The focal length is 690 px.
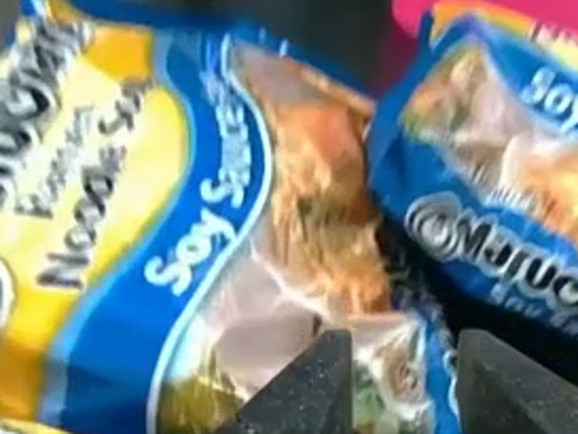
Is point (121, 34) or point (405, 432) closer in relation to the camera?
point (405, 432)

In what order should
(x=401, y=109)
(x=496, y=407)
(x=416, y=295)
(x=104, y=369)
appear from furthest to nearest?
(x=401, y=109) → (x=416, y=295) → (x=104, y=369) → (x=496, y=407)

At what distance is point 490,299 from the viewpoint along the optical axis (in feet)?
0.509

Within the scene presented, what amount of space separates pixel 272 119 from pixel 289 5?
110 millimetres

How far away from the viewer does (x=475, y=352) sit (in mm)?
94

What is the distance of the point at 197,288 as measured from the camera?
11.8 cm

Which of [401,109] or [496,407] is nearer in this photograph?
[496,407]

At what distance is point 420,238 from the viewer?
15.0cm

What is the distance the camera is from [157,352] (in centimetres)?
11.0

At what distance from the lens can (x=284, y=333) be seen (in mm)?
118

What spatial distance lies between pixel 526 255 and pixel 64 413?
0.099 m

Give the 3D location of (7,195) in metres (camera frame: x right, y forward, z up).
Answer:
(-0.051, 0.130, 0.004)

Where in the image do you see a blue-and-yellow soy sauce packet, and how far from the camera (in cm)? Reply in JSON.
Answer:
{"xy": [159, 233], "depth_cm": 12.4}

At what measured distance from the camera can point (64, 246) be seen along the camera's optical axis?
0.122m

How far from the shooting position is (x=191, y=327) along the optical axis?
0.113 metres

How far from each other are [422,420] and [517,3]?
0.165m

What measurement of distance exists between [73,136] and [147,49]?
0.037 metres

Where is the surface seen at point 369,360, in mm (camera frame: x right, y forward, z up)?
(14, 118, -25)
